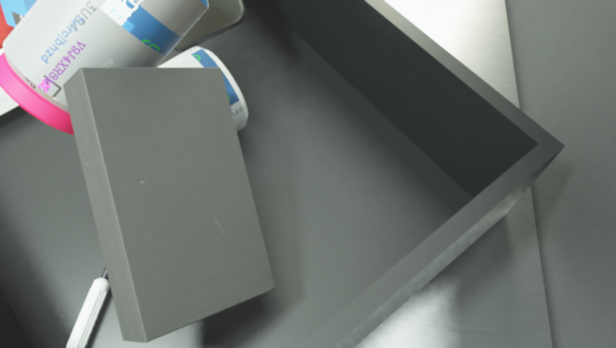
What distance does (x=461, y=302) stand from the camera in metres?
0.42

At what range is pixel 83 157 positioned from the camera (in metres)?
0.33

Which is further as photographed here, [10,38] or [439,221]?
[439,221]

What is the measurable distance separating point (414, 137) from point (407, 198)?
6.3 centimetres

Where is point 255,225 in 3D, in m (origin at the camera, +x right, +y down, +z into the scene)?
(-0.039, 0.039, 0.373)

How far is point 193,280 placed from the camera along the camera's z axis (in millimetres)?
330

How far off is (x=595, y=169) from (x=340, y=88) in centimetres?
25.2

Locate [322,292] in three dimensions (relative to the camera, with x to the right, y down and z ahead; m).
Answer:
(0.012, 0.100, 0.420)

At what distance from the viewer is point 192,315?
1.064 ft

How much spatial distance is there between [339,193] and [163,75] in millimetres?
196

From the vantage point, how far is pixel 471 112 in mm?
392

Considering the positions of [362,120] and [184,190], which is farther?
[362,120]

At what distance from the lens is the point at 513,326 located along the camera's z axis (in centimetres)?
41.0

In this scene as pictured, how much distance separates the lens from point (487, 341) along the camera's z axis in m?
0.40

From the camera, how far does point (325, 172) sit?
1.556ft

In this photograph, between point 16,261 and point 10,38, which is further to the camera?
point 16,261

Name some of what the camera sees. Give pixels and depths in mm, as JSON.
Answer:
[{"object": "box", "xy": [167, 194], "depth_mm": 329}]

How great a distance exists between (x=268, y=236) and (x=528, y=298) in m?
0.23
